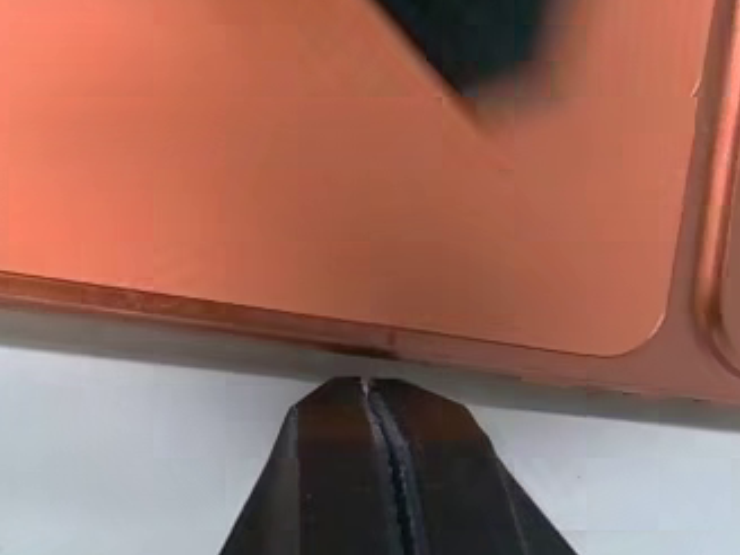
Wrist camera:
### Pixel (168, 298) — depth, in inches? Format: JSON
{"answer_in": 3.4}

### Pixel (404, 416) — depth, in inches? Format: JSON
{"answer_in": 3.3}

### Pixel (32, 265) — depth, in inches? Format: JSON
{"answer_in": 3.3}

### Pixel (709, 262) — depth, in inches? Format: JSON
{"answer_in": 4.5}

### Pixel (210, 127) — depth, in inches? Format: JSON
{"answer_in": 3.4}

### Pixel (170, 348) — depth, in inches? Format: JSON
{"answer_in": 3.9}

